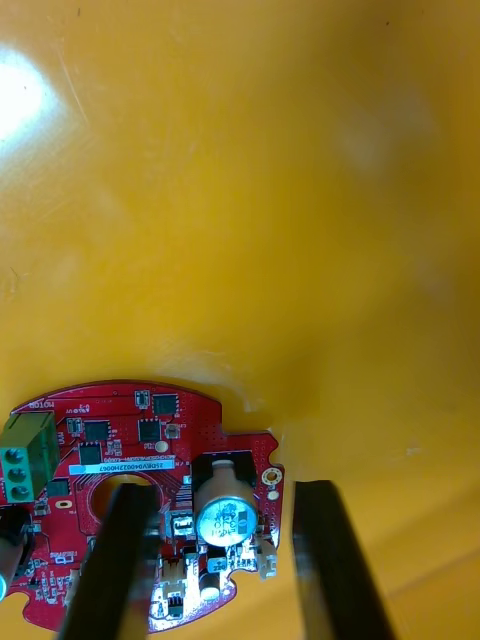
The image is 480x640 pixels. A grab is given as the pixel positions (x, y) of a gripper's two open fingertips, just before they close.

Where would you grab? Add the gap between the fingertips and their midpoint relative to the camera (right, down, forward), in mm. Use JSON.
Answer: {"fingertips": [[150, 506], [293, 476]], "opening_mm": 41, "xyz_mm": [-2, 51, 110]}

